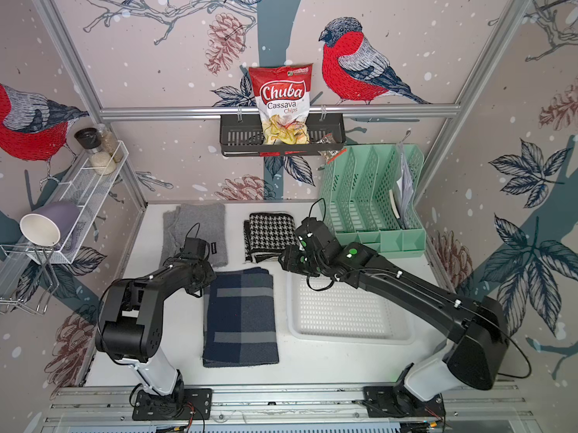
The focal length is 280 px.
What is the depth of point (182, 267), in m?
0.67
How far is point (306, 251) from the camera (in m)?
0.63
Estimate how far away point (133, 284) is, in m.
0.53
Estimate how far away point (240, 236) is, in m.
1.11
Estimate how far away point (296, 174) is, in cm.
120.3
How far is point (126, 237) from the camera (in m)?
1.18
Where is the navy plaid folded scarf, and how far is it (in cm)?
(241, 331), 85.7 cm
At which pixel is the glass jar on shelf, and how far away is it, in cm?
(108, 142), 86.5 cm
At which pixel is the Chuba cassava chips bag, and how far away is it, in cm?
(285, 117), 86.6 cm
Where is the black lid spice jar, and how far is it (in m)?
(90, 139), 0.793 m
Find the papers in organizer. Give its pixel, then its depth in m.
(400, 197), 0.942 m
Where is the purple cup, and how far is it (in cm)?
(45, 226), 62.1 cm
